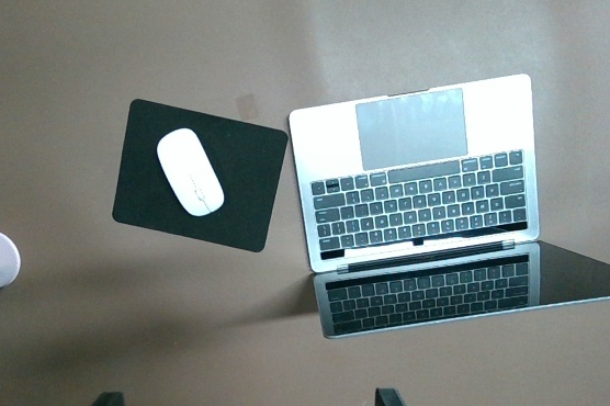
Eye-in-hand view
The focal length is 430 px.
1. If the white mouse at (183,158) and the laptop at (418,180) were packed into a tray keeping their left-to-right order from the photo, which end would the white mouse at (183,158) go in, left or right?
Left.
2. To place a cup beside the laptop at (418,180) on the side away from the white mouse at (183,158), should it go right or left of the laptop at (418,180) in the image?
Right.
